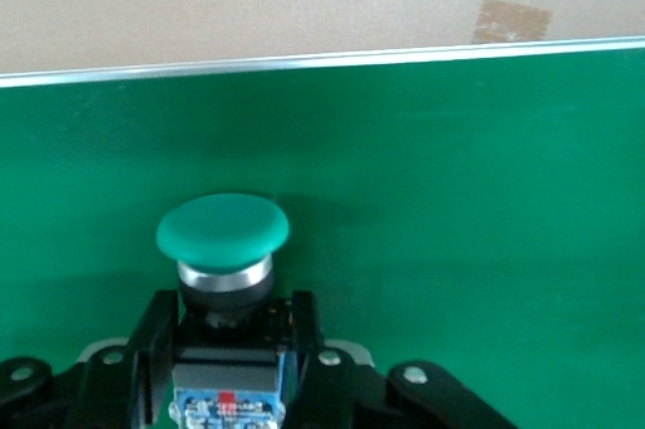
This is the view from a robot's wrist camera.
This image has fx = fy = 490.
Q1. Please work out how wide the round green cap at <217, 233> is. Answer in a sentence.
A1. I'd estimate 4 cm.

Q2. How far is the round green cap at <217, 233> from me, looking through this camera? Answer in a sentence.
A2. The camera is 14 cm from the round green cap at <217, 233>.

